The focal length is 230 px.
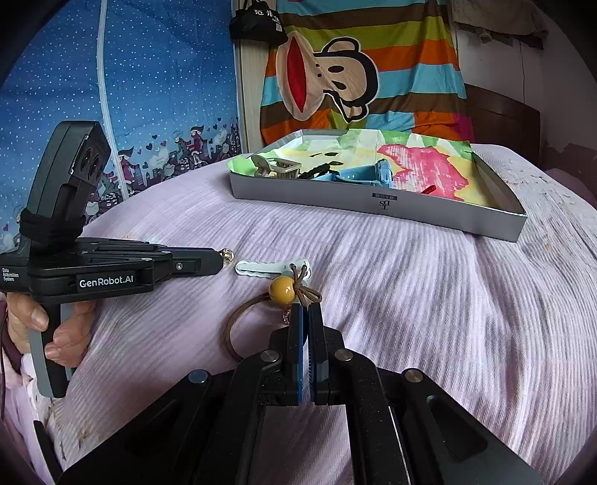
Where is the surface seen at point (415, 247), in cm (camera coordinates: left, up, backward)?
(-8.7, 0.3, -15.9)

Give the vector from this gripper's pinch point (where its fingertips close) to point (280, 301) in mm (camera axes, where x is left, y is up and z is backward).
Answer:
(14, 6, -12)

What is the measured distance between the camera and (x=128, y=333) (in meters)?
0.112

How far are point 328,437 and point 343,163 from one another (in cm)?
34.3

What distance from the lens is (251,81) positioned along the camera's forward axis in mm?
1106

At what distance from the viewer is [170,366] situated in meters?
0.106

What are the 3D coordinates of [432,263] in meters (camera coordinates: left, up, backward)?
(-0.095, -0.008, -0.145)

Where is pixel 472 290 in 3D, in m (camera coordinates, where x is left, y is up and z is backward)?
(-0.114, -0.026, -0.119)

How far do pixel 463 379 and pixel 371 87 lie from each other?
154.2 cm

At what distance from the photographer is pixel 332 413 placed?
0.089m

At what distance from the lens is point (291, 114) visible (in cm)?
120.2

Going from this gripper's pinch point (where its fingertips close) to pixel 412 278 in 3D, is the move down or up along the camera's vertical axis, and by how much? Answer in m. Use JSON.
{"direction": "up", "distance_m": 0.019}

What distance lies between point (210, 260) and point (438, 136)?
1282mm

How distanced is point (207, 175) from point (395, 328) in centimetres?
30.8

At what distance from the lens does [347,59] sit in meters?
1.083

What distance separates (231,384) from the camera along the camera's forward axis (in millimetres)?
62

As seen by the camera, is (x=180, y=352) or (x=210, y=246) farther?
(x=210, y=246)

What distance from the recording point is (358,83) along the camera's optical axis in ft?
3.708

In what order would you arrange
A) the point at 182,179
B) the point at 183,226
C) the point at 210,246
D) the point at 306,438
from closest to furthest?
the point at 306,438 → the point at 210,246 → the point at 183,226 → the point at 182,179

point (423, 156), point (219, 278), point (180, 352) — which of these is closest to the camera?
point (180, 352)

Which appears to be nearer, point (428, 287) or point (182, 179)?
point (428, 287)

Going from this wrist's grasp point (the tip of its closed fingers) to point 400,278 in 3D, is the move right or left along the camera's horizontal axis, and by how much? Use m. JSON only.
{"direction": "right", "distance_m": 0.065}

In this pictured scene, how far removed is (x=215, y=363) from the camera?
113 millimetres

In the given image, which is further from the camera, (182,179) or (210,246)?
(182,179)

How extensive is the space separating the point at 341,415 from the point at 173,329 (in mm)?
110

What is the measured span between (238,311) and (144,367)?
0.074m

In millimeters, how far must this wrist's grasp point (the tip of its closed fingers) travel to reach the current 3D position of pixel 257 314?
32
